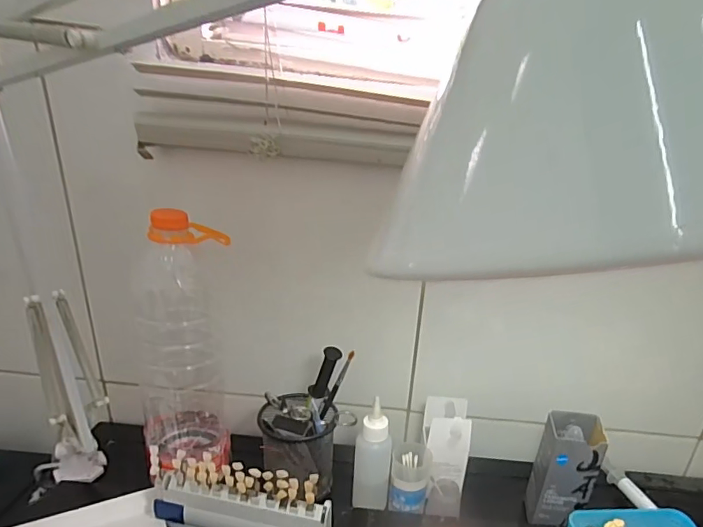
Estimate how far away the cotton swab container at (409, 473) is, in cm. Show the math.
Endpoints: (413, 443), (407, 512)
Real span ≈ 8.1 cm
Span in pixels = √((413 − 407)² + (512 − 443)²) = 69 px
Focal length ≈ 480 px
Distance = focal length × real span / span in pixels = 480 × 8.1 / 69 = 56.3 cm
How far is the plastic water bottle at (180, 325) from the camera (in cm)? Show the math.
Endpoints: (155, 208), (154, 476)
Real span ≈ 29.1 cm
Span in pixels = √((155 − 154)² + (476 − 208)²) = 268 px
Distance = focal length × real span / span in pixels = 480 × 29.1 / 268 = 52.1 cm
